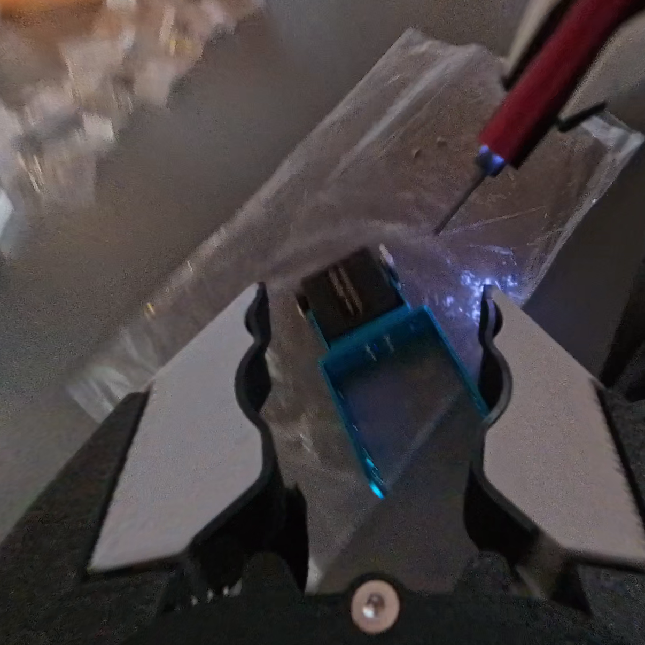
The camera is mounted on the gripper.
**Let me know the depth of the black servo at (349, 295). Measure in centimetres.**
Roughly 20.8 centimetres from the viewpoint.

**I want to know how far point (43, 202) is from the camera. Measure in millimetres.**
Roughly 336 millimetres.

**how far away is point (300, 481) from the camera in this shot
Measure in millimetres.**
I'd estimate 203 millimetres.

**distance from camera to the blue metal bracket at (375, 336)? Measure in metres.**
Approximately 0.196 metres.

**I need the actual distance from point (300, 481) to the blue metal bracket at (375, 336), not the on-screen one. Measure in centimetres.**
Roughly 7.6 centimetres in a straight line.

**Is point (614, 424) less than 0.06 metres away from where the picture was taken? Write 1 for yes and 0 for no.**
0

